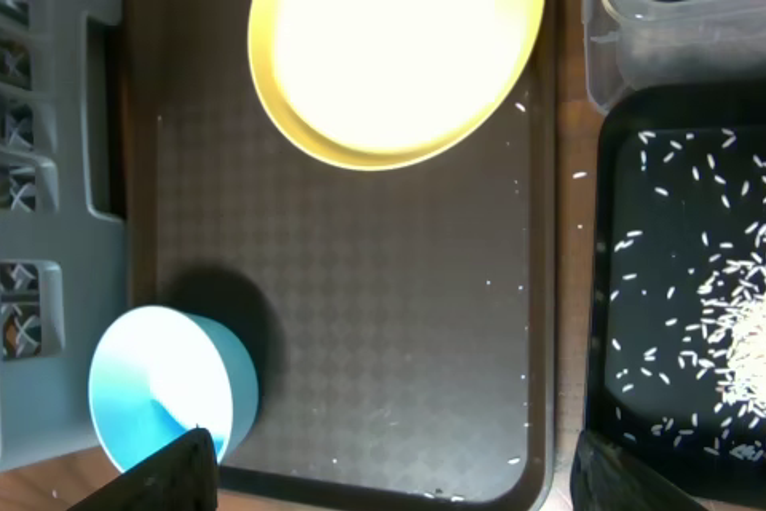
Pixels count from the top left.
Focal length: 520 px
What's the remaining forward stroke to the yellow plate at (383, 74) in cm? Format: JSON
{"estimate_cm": 27.4}

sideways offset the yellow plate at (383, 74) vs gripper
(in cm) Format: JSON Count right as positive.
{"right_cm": -0.4}

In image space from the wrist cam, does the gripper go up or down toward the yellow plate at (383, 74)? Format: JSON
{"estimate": "up"}

